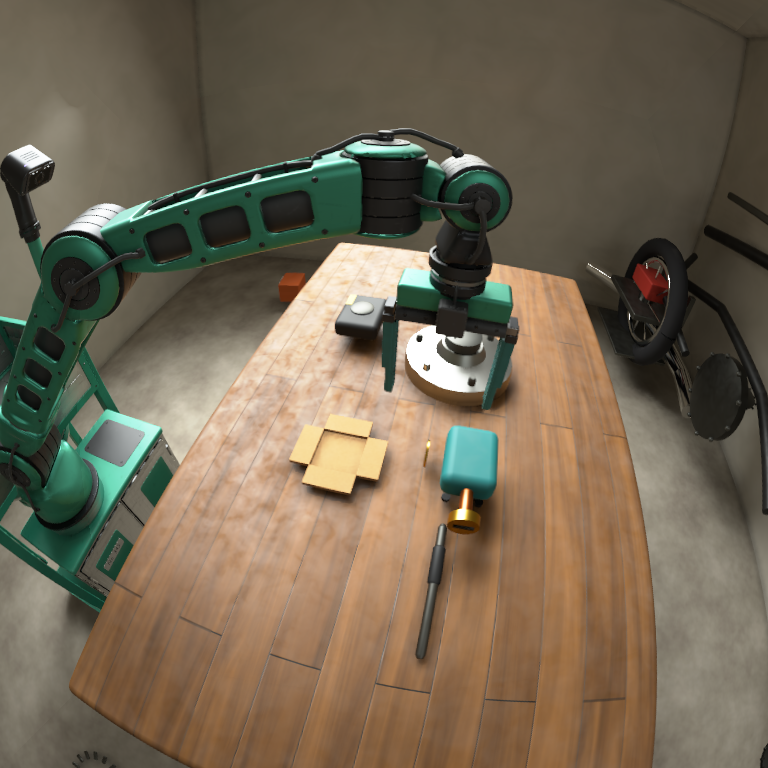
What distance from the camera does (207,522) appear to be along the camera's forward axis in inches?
24.19

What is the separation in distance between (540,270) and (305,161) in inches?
110.47

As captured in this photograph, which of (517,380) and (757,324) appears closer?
(517,380)

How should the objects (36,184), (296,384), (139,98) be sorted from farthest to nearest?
(139,98), (296,384), (36,184)

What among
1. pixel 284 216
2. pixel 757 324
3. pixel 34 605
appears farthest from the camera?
pixel 757 324

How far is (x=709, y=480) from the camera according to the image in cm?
158.2

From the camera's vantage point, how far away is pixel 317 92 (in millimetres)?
2165

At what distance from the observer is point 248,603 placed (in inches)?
20.37

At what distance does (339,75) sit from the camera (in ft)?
6.755

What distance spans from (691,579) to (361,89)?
335.8cm

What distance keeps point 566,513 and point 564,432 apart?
0.676ft

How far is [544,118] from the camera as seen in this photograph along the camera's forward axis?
6.519 feet

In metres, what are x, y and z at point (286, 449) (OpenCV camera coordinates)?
(-0.191, 0.128, 0.743)

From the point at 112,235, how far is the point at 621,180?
2.919m

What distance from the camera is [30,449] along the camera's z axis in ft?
1.443

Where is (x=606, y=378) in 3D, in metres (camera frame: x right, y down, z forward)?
(0.596, -0.015, 0.931)

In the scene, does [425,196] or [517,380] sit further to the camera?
[517,380]

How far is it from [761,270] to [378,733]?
272.1 centimetres

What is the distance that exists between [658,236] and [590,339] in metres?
2.109

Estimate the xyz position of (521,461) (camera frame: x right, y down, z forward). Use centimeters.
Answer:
(27.4, 15.5, 73.7)

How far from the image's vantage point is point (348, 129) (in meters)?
2.330

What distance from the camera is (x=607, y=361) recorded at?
2.283 metres
